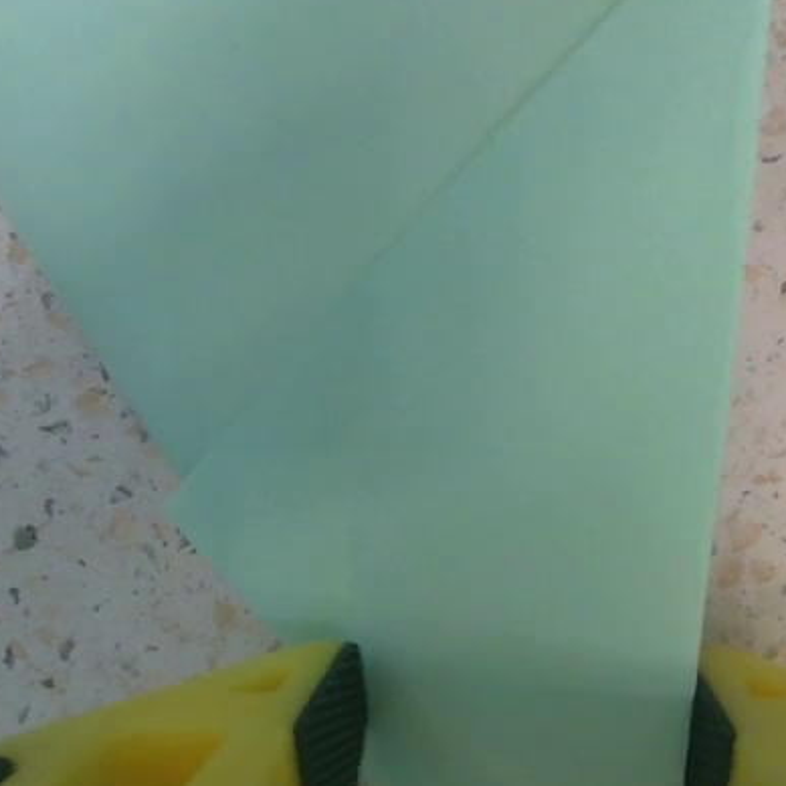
### What advance is still needed to bring the fingertips level with the paper at [463, 314]? Use inches. Round it. Write numbers in words.
One inch

